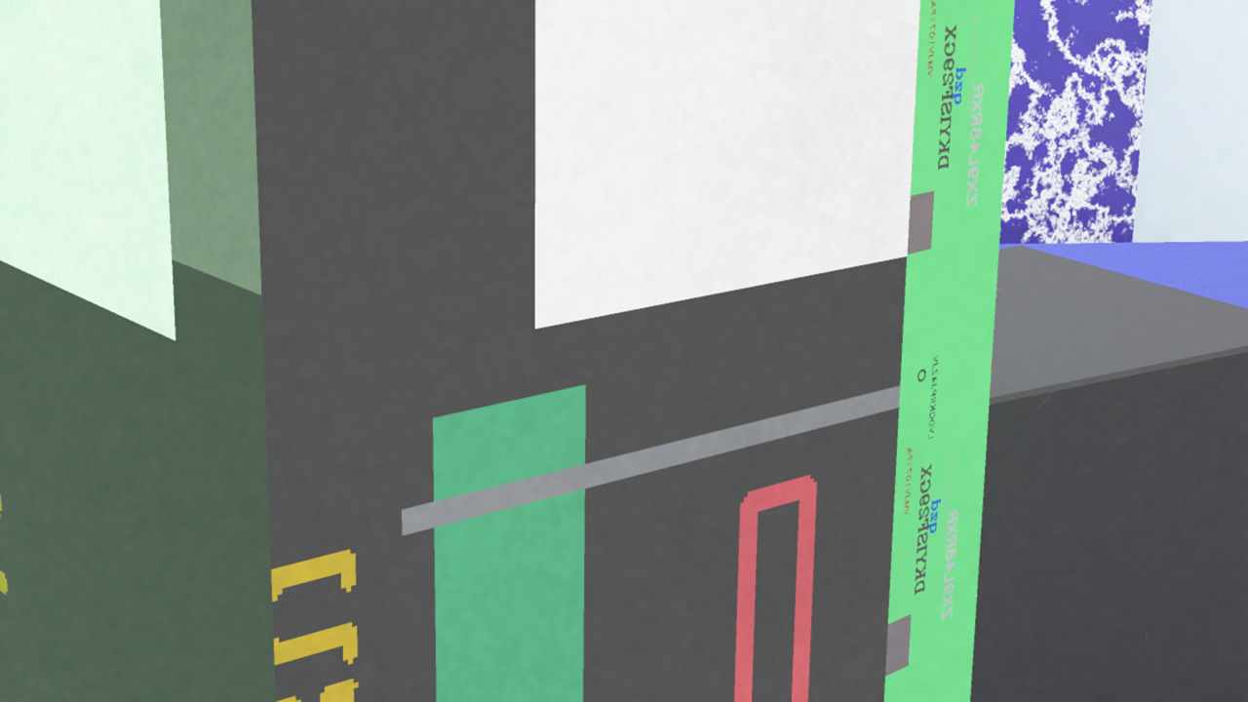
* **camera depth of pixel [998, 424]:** 33.0 centimeters
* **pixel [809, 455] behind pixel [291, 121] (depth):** 3.5 centimeters
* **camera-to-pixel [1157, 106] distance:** 453.1 centimeters
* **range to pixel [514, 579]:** 14.0 centimeters
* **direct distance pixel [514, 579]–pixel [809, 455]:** 2.8 centimeters
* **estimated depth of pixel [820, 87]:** 14.8 centimeters
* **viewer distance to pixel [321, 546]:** 13.0 centimeters
